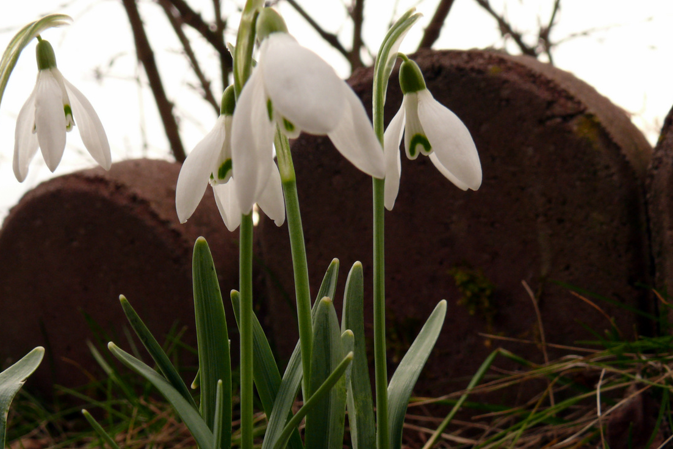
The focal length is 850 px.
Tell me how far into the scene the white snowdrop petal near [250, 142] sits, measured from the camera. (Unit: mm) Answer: 164 millimetres
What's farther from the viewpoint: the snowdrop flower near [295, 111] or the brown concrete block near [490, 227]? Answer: The brown concrete block
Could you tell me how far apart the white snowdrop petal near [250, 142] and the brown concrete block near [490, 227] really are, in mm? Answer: 206 millimetres
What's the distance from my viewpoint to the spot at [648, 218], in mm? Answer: 319 millimetres
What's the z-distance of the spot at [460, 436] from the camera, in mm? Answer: 359 millimetres
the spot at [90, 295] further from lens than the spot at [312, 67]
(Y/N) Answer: Y
